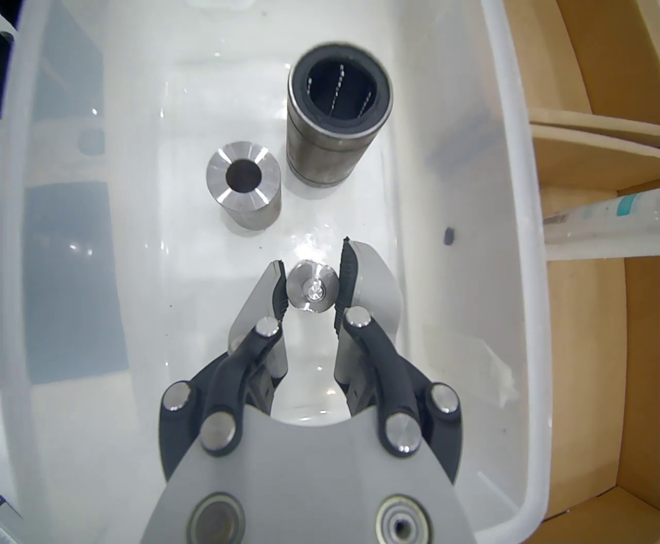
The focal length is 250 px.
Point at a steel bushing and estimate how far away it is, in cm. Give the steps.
Pixel: (244, 191)
Endpoints: (207, 185), (280, 185)
Size in the image = 280 - 207 = 73 px
Actual size ~ 3.7 cm
Depth = focal length * actual size / size in the image = 250 * 3.7 / 73 = 12.7 cm
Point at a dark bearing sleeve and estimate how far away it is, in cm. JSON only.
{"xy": [331, 134], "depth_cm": 11.3}
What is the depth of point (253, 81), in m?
0.18
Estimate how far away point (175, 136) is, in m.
0.17
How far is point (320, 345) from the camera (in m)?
0.18
